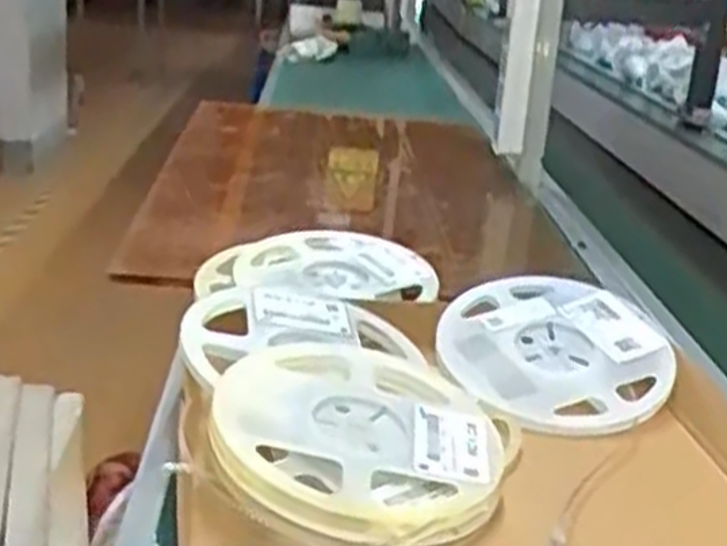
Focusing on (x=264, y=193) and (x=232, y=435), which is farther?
(x=264, y=193)

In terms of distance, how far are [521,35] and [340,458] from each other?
93.8cm

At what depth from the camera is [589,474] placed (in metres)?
0.667

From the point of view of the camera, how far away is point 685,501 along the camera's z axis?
2.440 ft

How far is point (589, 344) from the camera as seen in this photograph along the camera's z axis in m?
0.818

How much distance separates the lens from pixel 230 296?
0.795 m

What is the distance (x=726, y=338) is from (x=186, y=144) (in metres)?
0.872

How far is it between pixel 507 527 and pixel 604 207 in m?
0.981

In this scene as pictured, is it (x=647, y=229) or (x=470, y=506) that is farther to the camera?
(x=647, y=229)

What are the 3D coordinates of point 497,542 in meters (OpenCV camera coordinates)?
(0.077, 0.154, 0.604)

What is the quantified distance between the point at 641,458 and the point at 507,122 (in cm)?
82.7

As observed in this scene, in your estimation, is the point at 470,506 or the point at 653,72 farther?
the point at 653,72

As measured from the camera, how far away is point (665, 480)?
0.734 m

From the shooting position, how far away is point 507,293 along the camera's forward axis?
33.95 inches

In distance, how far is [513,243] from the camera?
147.3 cm

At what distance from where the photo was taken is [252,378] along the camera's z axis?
0.659 metres

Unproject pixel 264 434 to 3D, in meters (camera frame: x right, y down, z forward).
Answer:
(-0.058, 0.094, 0.618)

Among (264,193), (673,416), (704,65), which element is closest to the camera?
(673,416)

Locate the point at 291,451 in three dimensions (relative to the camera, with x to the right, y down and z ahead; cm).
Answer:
(-4.1, 10.2, 60.2)

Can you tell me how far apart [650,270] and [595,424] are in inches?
34.32

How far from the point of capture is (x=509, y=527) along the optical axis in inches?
24.16

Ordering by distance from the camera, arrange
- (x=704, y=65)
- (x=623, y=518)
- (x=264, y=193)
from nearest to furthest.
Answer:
1. (x=623, y=518)
2. (x=264, y=193)
3. (x=704, y=65)

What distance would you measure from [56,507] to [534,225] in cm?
81.3
